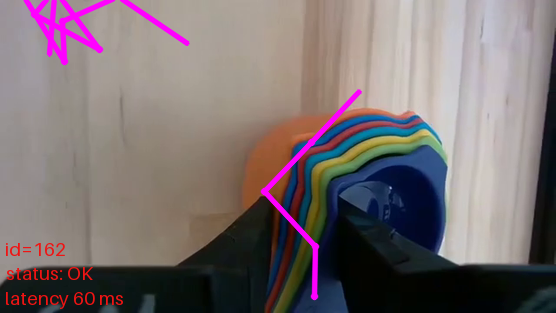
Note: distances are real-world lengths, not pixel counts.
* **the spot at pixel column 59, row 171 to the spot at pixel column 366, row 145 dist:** 13 cm
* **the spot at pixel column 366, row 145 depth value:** 10 cm
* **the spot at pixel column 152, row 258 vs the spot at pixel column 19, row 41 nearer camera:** the spot at pixel column 19, row 41
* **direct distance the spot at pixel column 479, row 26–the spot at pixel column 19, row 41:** 30 cm
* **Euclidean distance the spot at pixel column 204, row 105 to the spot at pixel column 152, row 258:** 8 cm
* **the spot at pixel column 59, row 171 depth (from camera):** 13 cm
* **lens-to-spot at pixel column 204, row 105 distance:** 15 cm
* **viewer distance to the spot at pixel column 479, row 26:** 23 cm
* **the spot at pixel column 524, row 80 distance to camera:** 26 cm
